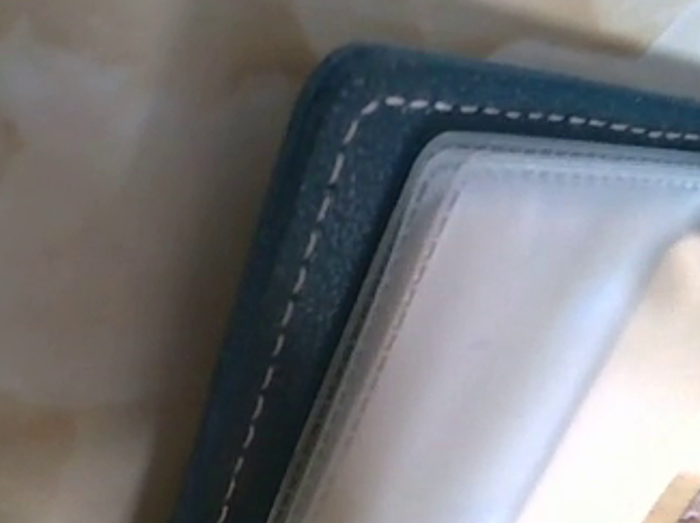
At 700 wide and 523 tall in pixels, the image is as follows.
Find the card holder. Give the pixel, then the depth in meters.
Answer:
[231, 478], 0.075 meters

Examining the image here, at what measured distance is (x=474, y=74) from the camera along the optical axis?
0.236ft

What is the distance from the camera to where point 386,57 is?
0.068 m

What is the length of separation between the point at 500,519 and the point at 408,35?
0.058 meters

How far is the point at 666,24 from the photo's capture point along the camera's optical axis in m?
0.090

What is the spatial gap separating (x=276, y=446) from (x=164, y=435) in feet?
0.037

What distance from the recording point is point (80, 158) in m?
0.060

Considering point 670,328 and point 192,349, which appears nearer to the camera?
point 192,349

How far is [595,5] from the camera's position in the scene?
83 mm

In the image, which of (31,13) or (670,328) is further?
(670,328)

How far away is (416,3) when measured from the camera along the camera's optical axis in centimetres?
7.2

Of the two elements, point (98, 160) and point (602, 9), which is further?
point (602, 9)

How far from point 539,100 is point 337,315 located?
0.083 feet

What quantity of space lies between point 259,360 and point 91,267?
0.016m

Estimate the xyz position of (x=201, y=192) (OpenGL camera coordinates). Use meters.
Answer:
(-0.012, 0.005, -0.068)

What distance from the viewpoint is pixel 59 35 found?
0.056 metres

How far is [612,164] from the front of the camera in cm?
8.2

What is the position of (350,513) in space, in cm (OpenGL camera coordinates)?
(0.0, -2.5, -8.3)
